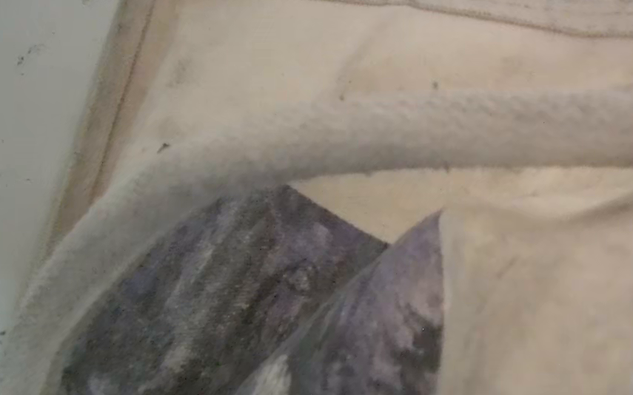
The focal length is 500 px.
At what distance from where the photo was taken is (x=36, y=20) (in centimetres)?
24.4

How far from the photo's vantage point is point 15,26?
9.38 inches

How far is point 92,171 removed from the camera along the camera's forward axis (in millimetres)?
251

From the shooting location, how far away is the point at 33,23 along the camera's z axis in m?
0.243

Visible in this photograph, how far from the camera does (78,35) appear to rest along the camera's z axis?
0.255 meters

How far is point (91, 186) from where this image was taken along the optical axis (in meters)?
0.250

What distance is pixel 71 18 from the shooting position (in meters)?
0.253

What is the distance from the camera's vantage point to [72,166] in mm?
248

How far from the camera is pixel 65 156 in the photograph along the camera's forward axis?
0.249 meters
